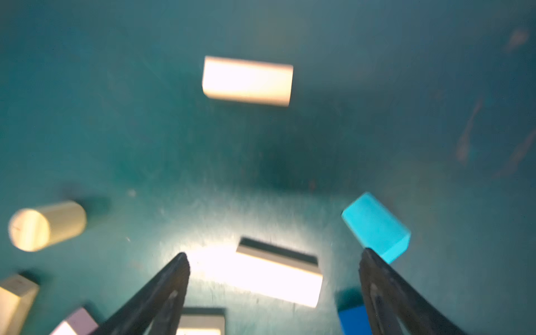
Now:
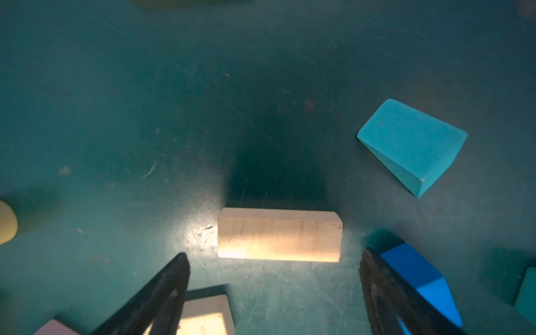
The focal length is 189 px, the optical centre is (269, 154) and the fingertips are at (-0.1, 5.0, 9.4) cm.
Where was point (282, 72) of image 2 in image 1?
[297, 159]
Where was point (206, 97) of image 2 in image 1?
[244, 165]
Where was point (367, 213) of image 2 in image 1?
[342, 273]
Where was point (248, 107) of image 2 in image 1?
[270, 178]
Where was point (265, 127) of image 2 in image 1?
[279, 193]
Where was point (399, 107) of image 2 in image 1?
[371, 201]
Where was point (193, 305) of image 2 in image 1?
[198, 319]
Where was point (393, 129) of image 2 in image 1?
[365, 216]
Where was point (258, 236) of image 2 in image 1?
[262, 274]
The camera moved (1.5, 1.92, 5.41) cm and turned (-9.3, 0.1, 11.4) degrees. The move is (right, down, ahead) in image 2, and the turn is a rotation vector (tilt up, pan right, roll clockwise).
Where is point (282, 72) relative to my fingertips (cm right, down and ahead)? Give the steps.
Same point in image 1: (297, 159)
Lens distortion: small, but non-square pixels can throw off triangulation
Depth by eye ≈ 11.4 cm
Right of the camera ≈ 0.8 cm
Down from the camera ≈ -4.7 cm
Offset = (right, down, depth) - fingertips = (0.8, -4.7, 11.4) - (-0.1, 5.0, 9.4) = (0.9, -9.7, 2.0) cm
Would closing now pinch that exact spot? no
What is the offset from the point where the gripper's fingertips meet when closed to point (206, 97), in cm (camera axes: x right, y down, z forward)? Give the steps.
Same point in image 1: (244, 165)
Lens distortion: small, but non-square pixels can throw off triangulation
Depth by eye ≈ 11.7 cm
Right of the camera ≈ -3.9 cm
Down from the camera ≈ -3.3 cm
Offset = (right, down, depth) - fingertips = (-3.9, -3.3, 11.7) - (-0.1, 5.0, 9.4) = (-3.8, -8.3, 2.3) cm
Would closing now pinch that exact spot? no
